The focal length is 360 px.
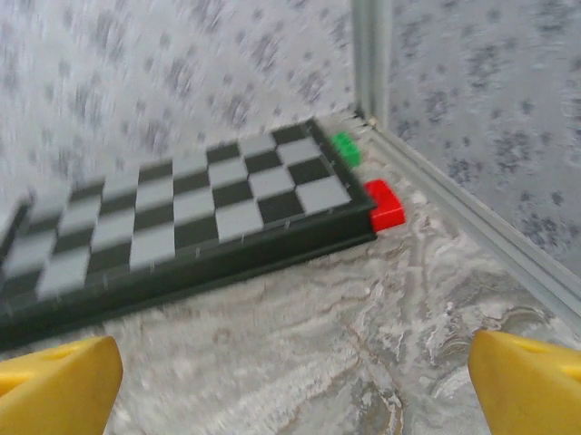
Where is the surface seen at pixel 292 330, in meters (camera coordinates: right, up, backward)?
(0.001, -0.088, -0.278)

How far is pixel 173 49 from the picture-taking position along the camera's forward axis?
1.398 ft

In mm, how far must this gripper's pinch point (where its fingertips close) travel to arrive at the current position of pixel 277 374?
180

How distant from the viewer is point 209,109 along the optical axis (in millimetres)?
485

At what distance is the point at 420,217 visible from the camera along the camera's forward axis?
344 millimetres

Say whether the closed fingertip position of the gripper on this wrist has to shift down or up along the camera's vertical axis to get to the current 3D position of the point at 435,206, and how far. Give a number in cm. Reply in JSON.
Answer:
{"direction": "up", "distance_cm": 4.7}

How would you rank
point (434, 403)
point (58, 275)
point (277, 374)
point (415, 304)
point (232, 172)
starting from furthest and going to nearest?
point (232, 172) → point (58, 275) → point (415, 304) → point (277, 374) → point (434, 403)

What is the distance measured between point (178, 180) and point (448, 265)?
0.280m

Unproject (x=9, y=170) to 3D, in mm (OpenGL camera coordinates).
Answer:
(-353, 59, -439)

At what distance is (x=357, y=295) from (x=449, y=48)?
0.286 metres

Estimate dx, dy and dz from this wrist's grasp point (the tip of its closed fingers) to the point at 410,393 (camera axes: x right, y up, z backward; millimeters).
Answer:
(77, -81, -138)

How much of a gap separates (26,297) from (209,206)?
0.169m

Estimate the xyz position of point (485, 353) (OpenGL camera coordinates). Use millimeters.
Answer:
(48, -34, -88)

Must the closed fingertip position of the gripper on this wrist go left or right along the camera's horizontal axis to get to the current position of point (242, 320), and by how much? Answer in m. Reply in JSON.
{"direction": "left", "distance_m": 0.041}

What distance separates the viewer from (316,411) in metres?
0.232

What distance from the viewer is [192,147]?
508 mm

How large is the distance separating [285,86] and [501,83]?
27.6 cm

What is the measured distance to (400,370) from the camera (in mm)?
243

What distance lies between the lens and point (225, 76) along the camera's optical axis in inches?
18.35

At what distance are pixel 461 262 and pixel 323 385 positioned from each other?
0.155 meters

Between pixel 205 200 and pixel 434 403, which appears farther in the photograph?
pixel 205 200

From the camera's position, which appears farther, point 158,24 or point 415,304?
point 158,24

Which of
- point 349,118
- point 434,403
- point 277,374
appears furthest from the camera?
point 349,118

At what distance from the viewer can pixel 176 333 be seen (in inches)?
11.51

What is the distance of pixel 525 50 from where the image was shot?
299 millimetres

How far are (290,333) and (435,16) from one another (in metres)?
0.362
